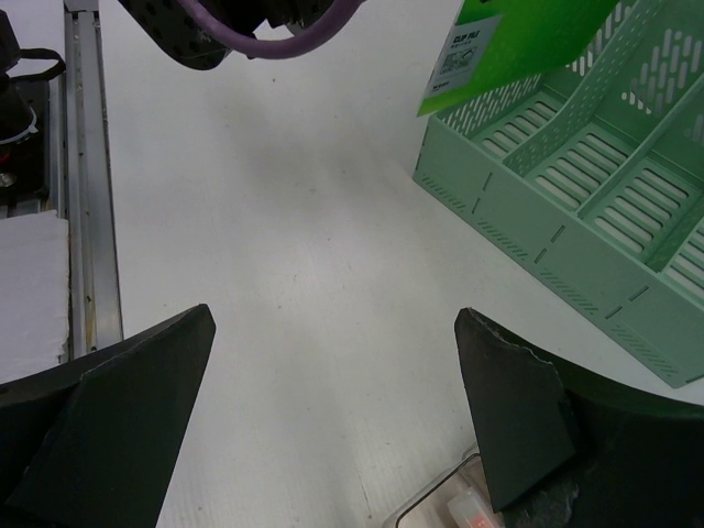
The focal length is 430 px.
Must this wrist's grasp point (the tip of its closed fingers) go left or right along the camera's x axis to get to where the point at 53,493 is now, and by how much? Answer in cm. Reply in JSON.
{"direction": "left", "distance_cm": 4.4}

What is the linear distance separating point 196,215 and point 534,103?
45.0cm

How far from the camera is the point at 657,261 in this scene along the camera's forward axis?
397mm

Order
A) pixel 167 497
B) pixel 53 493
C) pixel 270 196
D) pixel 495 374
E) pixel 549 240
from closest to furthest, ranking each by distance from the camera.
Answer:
pixel 53 493 → pixel 495 374 → pixel 167 497 → pixel 549 240 → pixel 270 196

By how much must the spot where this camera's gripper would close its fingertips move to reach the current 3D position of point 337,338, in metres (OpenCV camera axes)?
(-0.007, 0.043, 0.230)

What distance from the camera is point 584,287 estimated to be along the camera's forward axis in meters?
0.386

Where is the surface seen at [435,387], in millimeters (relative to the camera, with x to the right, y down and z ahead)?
(70, 99, 362)

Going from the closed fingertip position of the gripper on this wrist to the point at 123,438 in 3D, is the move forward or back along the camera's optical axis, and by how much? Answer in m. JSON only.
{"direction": "back", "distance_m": 0.058}

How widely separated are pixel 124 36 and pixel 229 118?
0.230m

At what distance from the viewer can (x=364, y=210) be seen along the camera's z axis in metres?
0.459

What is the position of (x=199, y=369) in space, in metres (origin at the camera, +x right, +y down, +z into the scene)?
(-0.049, 0.031, 0.137)

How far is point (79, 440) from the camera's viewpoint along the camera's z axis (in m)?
0.077

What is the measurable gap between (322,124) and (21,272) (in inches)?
13.75

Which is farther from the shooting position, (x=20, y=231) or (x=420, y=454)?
(x=20, y=231)

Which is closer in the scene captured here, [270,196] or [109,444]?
[109,444]

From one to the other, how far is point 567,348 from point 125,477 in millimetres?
387

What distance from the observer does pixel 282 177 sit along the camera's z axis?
1.559 ft

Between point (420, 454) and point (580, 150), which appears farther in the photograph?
point (580, 150)

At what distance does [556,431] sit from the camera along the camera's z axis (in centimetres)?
7.9

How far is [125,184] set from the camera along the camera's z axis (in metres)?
0.454

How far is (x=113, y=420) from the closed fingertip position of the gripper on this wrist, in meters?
0.076

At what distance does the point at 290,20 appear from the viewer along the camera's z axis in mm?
224

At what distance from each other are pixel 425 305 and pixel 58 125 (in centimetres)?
46.2

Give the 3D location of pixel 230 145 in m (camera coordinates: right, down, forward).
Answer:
(-0.141, -0.144, 0.496)

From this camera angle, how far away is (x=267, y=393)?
0.349 m

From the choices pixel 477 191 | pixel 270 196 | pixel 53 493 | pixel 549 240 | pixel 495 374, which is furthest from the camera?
pixel 270 196

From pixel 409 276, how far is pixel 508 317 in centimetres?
10.0
